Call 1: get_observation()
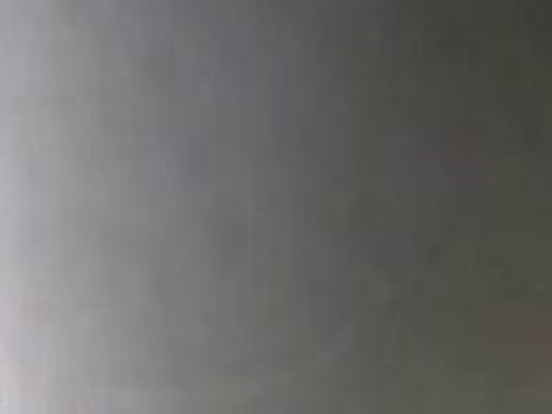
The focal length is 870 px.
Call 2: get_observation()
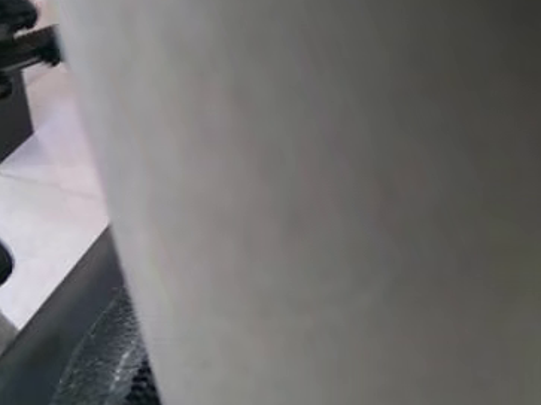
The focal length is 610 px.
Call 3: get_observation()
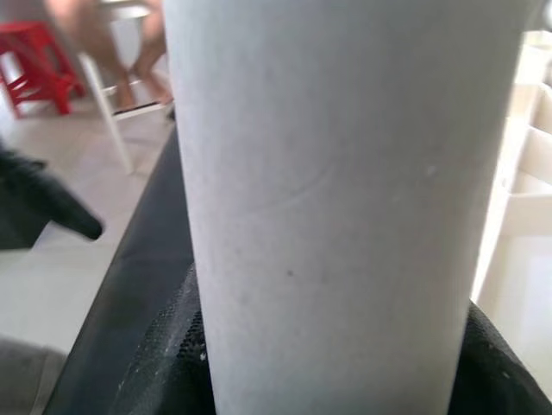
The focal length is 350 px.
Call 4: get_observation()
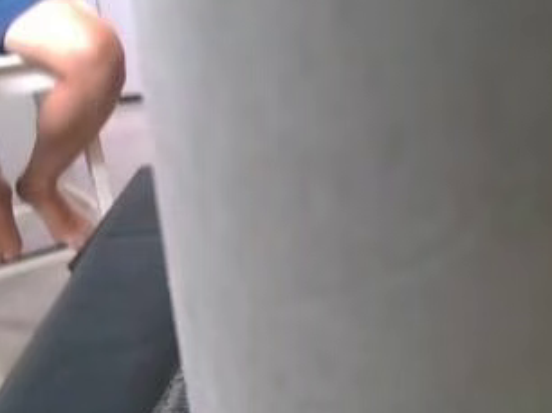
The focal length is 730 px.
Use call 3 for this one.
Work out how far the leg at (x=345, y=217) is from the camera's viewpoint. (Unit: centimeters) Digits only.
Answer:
4.6
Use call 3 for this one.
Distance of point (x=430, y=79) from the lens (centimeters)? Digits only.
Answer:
4.0
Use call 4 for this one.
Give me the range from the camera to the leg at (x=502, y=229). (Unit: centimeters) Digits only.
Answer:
4.3
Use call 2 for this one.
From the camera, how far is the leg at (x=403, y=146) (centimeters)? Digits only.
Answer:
4.5
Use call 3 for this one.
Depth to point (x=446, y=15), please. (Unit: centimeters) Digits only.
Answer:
3.8
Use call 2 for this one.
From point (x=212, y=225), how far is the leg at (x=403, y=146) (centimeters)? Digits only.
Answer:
1.8
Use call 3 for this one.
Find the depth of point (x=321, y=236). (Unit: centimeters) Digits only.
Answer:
4.8
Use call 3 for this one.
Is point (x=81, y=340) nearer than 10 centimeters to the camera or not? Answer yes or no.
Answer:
no
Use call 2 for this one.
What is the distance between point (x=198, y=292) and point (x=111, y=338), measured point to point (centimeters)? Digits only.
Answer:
1.9
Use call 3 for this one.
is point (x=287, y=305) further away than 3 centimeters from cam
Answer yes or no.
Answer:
yes
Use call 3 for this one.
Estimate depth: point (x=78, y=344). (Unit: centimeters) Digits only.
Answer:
23.3
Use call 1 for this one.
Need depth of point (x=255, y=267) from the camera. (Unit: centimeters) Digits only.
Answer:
4.9
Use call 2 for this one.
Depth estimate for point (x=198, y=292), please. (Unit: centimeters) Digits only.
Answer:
5.8
